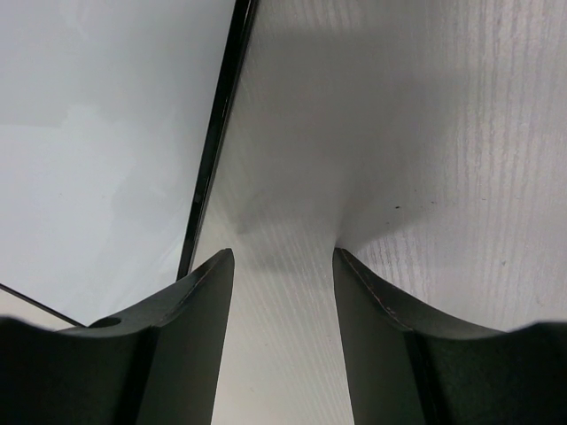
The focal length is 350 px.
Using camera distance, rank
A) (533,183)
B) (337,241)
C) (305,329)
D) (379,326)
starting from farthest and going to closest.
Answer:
(305,329), (337,241), (533,183), (379,326)

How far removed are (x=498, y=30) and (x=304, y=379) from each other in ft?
0.661

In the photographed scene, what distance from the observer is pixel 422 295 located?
0.492 ft

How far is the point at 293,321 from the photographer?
0.612 ft

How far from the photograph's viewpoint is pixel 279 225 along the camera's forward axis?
0.151 metres

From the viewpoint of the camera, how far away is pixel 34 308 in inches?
10.61

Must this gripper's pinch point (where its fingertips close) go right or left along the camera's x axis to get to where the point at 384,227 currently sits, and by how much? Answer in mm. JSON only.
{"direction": "right", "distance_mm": 41}

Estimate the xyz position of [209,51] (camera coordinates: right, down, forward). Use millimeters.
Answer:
(-25, -56, 117)

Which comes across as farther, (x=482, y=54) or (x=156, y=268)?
(x=156, y=268)

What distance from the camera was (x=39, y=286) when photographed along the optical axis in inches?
9.67

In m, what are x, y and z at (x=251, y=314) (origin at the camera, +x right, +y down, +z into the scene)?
(-0.019, 0.055, 0.194)

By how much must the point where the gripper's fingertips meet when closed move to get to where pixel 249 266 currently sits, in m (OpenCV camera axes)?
(-0.016, 0.007, 0.022)

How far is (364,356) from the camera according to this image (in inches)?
3.69

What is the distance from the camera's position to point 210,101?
0.416ft

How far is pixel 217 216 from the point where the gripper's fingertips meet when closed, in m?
0.036

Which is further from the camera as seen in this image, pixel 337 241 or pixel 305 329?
pixel 305 329

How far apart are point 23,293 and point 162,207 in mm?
180

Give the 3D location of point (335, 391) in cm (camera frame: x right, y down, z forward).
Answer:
(3.2, 10.8, 21.3)

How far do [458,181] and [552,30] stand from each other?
4.7 centimetres

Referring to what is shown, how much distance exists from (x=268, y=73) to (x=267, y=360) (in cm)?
17.1

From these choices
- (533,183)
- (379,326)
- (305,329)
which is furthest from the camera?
(305,329)

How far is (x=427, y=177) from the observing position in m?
0.120

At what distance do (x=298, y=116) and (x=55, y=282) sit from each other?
21.4 cm

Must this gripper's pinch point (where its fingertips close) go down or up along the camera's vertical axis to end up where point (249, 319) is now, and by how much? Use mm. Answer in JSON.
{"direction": "down", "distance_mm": 40}

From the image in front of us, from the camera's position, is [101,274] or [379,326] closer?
[379,326]

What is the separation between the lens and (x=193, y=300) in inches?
3.53
